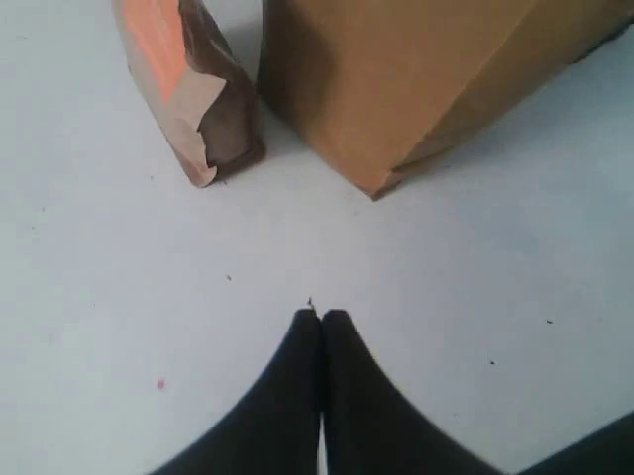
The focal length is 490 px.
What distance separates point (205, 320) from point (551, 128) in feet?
1.08

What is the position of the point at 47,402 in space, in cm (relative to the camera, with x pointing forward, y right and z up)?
(33.5, -18.2, -12.7)

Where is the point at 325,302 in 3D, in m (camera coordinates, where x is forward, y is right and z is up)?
(0.368, 0.008, -0.066)

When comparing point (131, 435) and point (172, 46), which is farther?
point (131, 435)

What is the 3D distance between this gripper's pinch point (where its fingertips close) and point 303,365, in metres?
0.03

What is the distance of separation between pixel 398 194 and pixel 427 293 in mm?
82

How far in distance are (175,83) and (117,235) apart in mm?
144

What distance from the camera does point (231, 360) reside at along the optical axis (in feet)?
1.15

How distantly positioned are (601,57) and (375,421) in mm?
483

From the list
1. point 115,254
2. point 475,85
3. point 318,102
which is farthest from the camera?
point 115,254

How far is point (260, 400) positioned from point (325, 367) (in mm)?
18

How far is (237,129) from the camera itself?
31.6 cm

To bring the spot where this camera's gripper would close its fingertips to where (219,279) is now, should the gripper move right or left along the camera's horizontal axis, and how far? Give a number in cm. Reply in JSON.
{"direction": "left", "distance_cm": 7.4}

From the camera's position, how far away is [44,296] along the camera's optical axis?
0.35 metres

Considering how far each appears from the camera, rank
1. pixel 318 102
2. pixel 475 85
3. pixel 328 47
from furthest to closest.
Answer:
pixel 318 102
pixel 328 47
pixel 475 85

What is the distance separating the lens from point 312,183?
1.286ft

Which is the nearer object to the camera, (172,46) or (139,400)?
(172,46)

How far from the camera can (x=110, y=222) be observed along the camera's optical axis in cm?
37.1

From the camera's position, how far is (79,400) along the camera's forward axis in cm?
33.7

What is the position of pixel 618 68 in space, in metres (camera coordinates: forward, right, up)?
(0.445, 0.274, 0.133)

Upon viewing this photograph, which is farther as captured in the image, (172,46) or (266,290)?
(266,290)

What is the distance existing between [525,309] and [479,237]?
0.06 meters

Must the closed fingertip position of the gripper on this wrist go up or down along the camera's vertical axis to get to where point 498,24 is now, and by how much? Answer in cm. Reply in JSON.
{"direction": "up", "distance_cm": 9.8}

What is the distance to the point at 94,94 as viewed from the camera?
1.305 ft

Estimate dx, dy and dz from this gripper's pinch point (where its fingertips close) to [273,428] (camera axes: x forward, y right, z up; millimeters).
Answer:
(-50, -8, 2)

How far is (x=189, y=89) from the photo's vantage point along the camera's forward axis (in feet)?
0.89

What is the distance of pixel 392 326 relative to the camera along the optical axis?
367 millimetres
